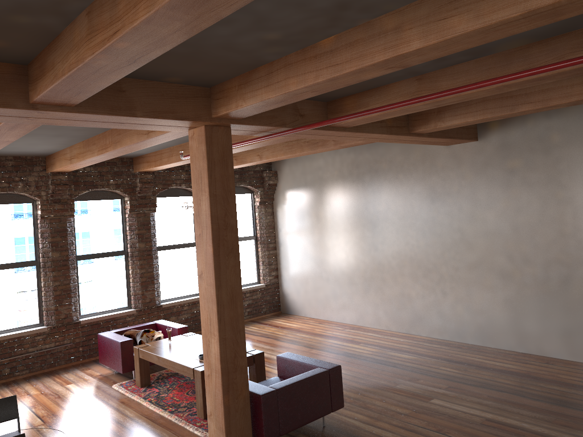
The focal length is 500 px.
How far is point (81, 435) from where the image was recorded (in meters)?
5.43

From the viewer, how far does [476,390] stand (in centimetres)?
589

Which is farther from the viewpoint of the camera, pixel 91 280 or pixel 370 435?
pixel 91 280

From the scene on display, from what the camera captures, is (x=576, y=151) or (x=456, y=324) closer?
(x=576, y=151)

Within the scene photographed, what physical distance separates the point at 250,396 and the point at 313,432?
0.89 meters

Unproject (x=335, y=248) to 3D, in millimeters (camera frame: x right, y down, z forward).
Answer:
(849, 1037, 9831)

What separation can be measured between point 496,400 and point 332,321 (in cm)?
462

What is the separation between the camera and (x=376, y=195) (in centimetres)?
901

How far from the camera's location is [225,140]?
466cm

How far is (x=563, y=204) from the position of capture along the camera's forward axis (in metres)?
6.68

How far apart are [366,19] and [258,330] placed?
7.60 metres

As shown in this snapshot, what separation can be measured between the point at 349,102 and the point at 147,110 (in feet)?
6.90

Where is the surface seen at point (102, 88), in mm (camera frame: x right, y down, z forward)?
(-1200, -677, 3196)

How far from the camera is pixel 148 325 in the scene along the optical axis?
805 cm

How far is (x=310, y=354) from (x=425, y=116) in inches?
158

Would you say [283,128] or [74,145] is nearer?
[283,128]

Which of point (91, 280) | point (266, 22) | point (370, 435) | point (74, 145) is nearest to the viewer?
point (266, 22)

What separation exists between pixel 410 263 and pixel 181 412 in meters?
4.47

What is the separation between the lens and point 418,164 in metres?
8.34

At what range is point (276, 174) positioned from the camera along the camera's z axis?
11033 mm

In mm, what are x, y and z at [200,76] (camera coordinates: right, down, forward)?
(-730, -955, 4056)

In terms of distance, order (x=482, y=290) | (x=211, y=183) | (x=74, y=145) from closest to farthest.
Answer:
(x=211, y=183) < (x=74, y=145) < (x=482, y=290)

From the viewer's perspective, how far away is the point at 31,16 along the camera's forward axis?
266 cm
